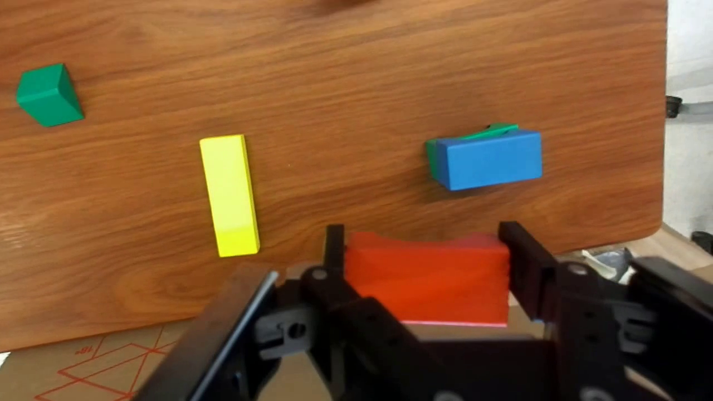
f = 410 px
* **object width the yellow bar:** 3 centimetres.
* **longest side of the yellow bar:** 9 centimetres.
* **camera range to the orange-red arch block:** 16 centimetres.
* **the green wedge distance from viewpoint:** 28 centimetres.
